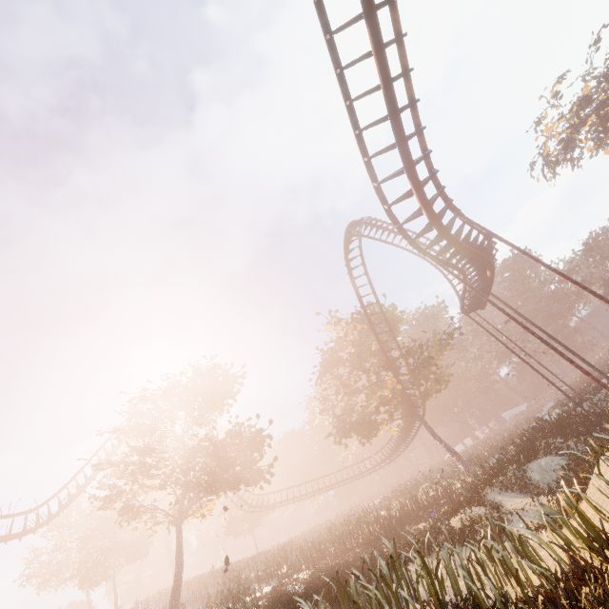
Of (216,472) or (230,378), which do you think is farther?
(230,378)

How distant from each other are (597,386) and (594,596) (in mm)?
25936

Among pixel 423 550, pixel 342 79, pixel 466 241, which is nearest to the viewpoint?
pixel 342 79

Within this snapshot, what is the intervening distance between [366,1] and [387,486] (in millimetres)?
61761

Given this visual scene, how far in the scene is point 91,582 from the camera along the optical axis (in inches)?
1494

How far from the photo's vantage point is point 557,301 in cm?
5947

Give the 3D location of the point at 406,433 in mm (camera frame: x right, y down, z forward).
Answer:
(11758, 14820, 35000)

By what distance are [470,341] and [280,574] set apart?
7253 cm

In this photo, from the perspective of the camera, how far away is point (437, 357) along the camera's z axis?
3294 centimetres

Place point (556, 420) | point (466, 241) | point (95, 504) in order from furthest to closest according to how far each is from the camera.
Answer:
point (95, 504)
point (556, 420)
point (466, 241)

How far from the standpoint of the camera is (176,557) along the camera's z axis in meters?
18.0

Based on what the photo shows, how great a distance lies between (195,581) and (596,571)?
41930mm

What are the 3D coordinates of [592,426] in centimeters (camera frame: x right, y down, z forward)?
(1580, 671, 1672)

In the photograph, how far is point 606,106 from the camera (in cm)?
3328

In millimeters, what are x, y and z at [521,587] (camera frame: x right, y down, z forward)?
(3202, 4169, 4484)

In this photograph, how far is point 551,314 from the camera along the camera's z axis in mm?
60906

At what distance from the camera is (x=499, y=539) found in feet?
32.9

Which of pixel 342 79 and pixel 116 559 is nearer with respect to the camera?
pixel 342 79

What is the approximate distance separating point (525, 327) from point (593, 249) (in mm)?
81847

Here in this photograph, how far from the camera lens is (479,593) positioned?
4910mm

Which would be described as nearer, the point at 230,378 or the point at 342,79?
the point at 342,79

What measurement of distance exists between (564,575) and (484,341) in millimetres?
83114

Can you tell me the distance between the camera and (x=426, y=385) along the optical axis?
121ft
